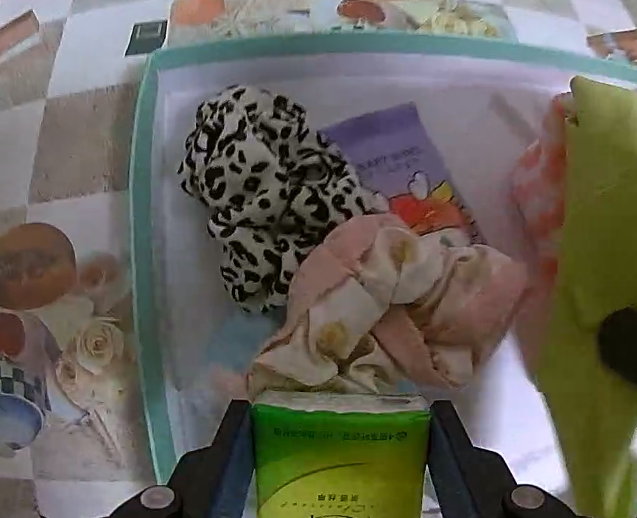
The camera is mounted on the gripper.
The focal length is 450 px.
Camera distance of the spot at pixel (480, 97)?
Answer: 0.215 meters
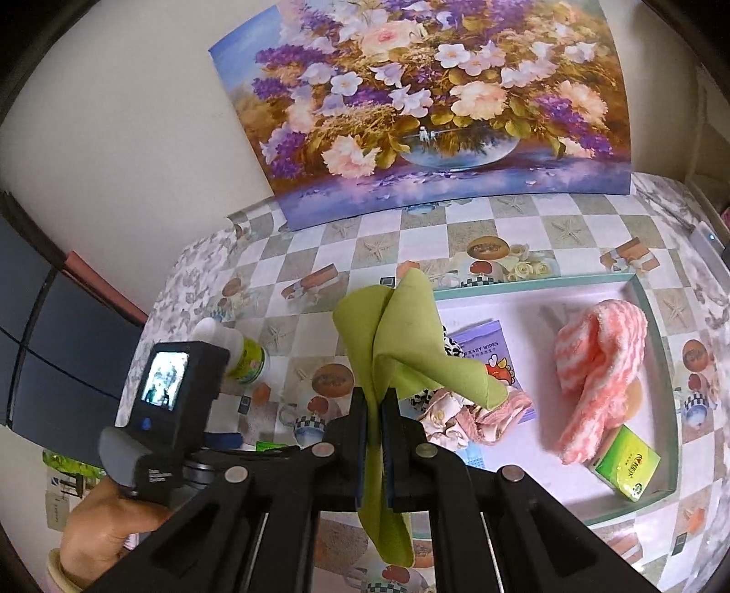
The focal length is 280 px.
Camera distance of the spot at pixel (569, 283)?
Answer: 0.236 meters
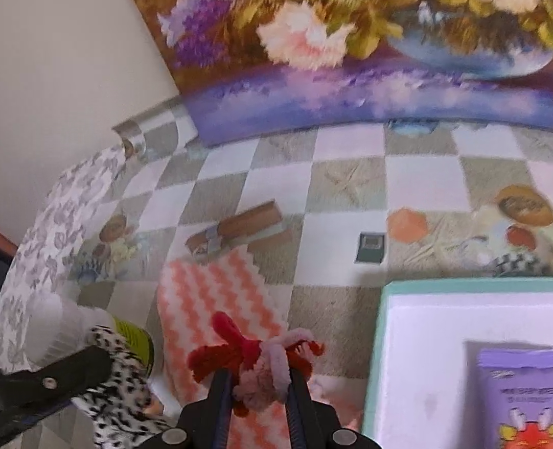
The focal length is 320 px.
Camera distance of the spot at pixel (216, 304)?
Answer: 0.223 meters
